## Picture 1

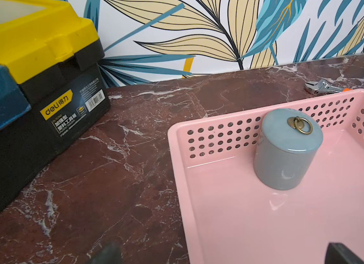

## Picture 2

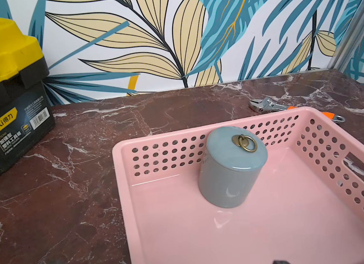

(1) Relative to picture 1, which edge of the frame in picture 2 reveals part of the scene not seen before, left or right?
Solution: right
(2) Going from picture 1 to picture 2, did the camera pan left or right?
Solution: right
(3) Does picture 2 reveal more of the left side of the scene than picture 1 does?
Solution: no
